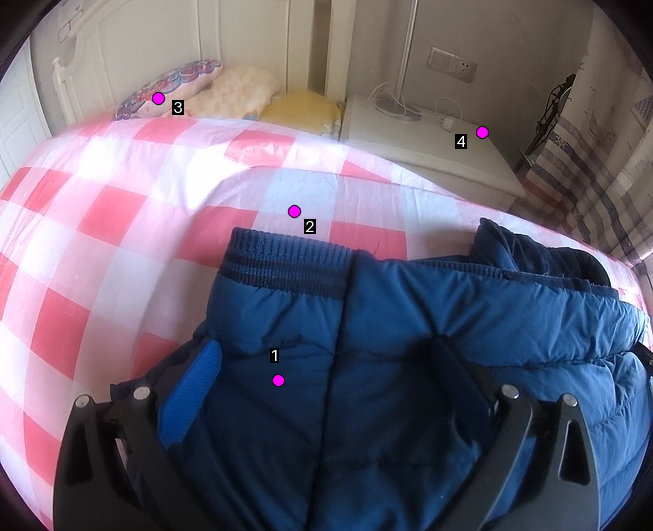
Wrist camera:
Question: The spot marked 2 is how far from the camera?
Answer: 18.5 centimeters

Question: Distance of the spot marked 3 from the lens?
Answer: 39.4 centimeters

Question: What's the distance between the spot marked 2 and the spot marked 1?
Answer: 12.6 centimeters

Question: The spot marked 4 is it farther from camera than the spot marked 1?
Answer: yes

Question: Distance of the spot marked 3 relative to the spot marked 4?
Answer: 99.1 centimeters

